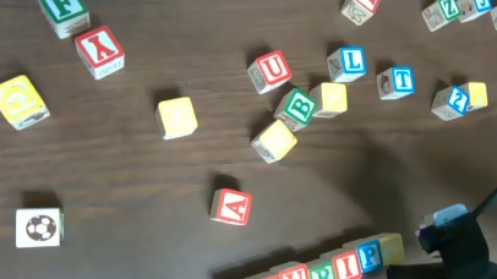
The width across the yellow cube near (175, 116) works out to 3.2 centimeters.
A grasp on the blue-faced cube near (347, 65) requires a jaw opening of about 4.2 centimeters.
